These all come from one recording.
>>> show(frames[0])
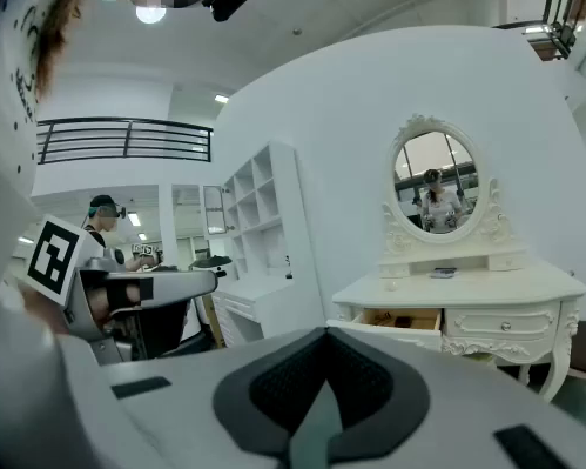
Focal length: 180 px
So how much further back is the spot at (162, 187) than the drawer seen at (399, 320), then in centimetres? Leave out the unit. 206.6
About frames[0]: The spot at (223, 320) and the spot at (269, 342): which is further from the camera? spot at (223, 320)
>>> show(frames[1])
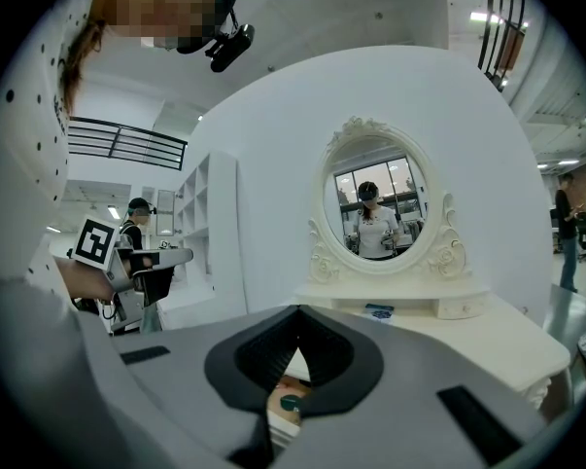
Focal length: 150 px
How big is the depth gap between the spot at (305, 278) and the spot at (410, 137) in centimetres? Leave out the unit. 35.0
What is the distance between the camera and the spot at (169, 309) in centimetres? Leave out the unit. 67.8
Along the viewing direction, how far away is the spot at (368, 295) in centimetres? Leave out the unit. 46.4
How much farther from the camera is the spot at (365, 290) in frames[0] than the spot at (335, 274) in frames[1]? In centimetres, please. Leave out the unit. 12.6
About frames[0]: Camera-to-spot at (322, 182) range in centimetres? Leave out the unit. 133.0
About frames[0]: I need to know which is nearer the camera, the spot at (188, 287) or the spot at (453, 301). spot at (188, 287)
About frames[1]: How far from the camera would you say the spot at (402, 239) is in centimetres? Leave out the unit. 50.9
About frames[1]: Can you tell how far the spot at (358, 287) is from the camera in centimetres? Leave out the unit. 55.5
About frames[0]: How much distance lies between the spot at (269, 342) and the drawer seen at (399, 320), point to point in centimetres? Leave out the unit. 77.2
